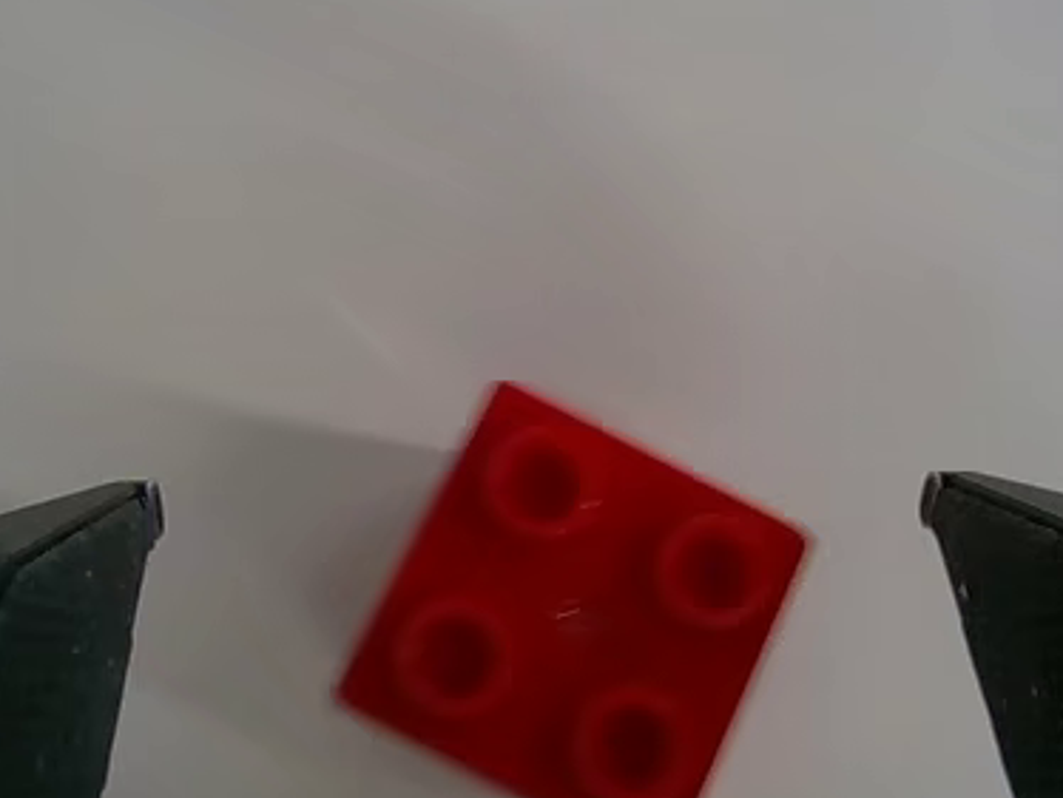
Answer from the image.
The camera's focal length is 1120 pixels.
Check whether the width of the red cube is under 7 centimeters. yes
How far is the red cube from me, looking through this camera? Tell me briefly. Roughly 10.0 centimeters.
